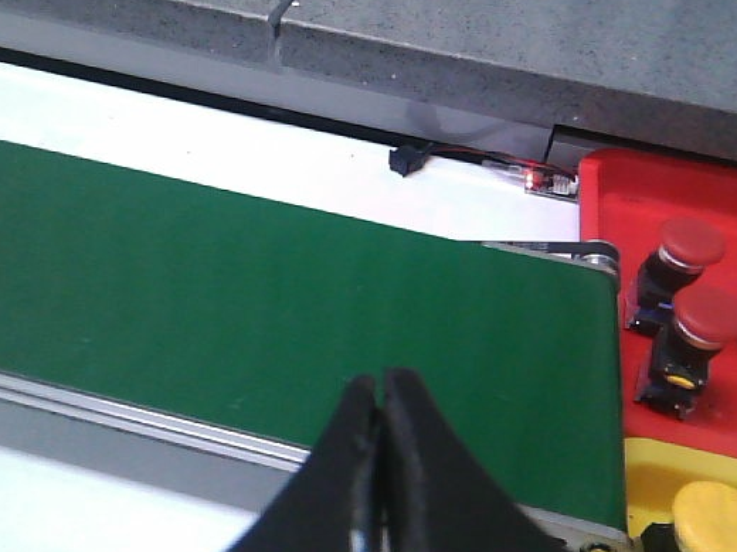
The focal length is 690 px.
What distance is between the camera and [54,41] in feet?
1.942

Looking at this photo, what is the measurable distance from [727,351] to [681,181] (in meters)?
0.147

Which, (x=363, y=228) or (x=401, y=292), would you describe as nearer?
(x=401, y=292)

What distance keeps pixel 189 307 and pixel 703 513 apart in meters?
0.249

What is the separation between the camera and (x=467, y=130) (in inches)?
22.03

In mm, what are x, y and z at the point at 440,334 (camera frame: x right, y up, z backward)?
(36, -30, -352)

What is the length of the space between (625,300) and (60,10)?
48.5 cm

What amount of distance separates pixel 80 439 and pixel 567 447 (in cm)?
24.9

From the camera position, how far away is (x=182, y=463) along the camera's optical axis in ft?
1.224

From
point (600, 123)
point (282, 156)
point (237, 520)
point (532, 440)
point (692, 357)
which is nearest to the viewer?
point (532, 440)

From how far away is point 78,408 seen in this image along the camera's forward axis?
32.1 centimetres

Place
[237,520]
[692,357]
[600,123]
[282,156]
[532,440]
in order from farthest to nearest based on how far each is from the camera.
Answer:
[282,156], [600,123], [692,357], [237,520], [532,440]

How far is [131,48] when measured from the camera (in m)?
0.576

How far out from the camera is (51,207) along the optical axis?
15.52 inches

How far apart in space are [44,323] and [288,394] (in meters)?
0.123

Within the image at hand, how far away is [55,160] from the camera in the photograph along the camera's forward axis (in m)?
0.421

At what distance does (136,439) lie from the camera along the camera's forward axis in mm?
380

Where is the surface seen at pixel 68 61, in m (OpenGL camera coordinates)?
(-0.261, 0.188, -0.607)

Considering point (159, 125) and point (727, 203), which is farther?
point (159, 125)

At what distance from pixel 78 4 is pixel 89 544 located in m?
0.408

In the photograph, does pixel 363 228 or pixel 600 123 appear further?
pixel 600 123

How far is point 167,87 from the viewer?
600mm

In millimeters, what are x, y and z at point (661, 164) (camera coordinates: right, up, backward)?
(223, 85, -522)
